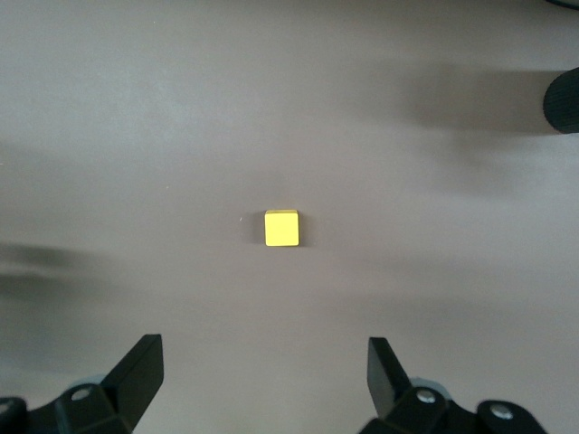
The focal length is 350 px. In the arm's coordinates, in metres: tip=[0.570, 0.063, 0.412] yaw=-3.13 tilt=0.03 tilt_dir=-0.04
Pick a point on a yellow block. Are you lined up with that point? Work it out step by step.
Yellow block: pixel (282, 225)
Where the gripper would land: (289, 230)
Error right in the picture ≈ -0.011 m
Error up in the picture ≈ 0.007 m
Picture right, in the arm's axes = (cos(yaw), sin(yaw)) = (cos(-3.13), sin(-3.13)) = (-1.000, -0.012)
Picture up, in the arm's axes = (-sin(yaw), cos(yaw)) = (0.012, -1.000)
Move = error right × picture right + error up × picture up = -0.011 × (-1.000, -0.012) + 0.007 × (0.012, -1.000) = (0.011, -0.007) m
Target = tip + move = (0.570, 0.063) + (0.011, -0.007) = (0.581, 0.056) m
Distance to move = √(0.011² + (-0.007)²) = 0.013 m
Lined up (within 0.02 m)? 0.013 < 0.02, so yes
